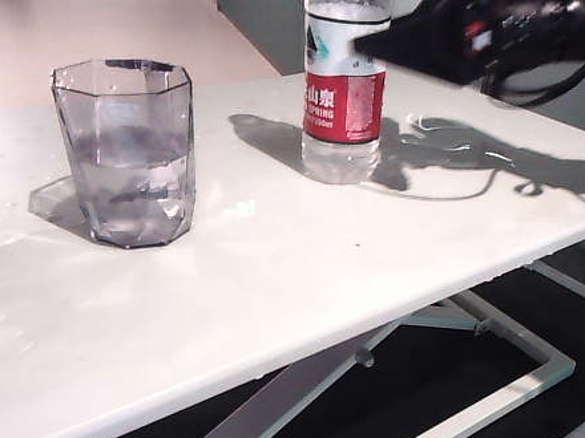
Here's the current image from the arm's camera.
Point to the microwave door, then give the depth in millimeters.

I can't find the microwave door in this picture.

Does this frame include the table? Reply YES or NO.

YES

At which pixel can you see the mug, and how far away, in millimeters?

<124, 150>, 359 millimetres

